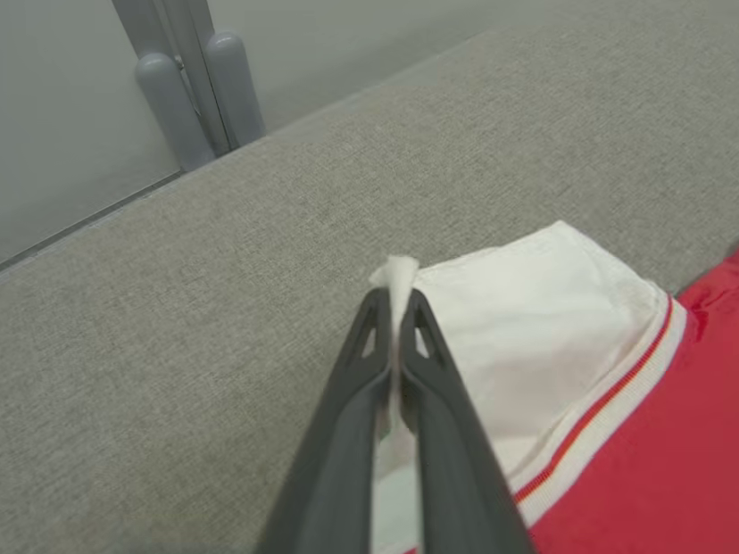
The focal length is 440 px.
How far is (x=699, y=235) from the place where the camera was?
0.687 ft

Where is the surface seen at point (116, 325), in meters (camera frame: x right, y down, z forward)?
(-0.099, 0.019, 0.171)

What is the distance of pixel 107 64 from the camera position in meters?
0.40

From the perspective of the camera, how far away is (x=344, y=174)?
0.716ft

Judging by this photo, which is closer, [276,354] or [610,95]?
[276,354]

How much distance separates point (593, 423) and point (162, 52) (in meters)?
0.47

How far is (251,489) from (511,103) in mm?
237

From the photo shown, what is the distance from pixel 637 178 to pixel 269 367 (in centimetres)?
20.8

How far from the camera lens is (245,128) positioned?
0.53 metres

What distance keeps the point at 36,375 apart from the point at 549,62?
31.8cm

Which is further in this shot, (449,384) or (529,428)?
(529,428)

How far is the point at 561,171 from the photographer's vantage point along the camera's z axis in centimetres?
22.4

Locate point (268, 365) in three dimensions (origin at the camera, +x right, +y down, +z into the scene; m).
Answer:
(-0.038, 0.033, 0.165)

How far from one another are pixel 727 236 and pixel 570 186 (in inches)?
3.23

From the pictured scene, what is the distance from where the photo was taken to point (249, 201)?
0.685 ft

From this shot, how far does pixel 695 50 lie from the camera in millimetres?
293

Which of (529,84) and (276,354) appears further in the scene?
(529,84)

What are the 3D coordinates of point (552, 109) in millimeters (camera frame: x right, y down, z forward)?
(106, -98, 250)

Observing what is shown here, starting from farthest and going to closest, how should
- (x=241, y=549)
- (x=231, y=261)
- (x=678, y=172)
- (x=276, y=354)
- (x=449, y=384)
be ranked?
1. (x=678, y=172)
2. (x=231, y=261)
3. (x=276, y=354)
4. (x=241, y=549)
5. (x=449, y=384)

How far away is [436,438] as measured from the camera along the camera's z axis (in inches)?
2.74

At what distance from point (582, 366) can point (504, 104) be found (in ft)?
0.53

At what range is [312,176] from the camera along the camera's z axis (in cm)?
21.8

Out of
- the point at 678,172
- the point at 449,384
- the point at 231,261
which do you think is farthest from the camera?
the point at 678,172
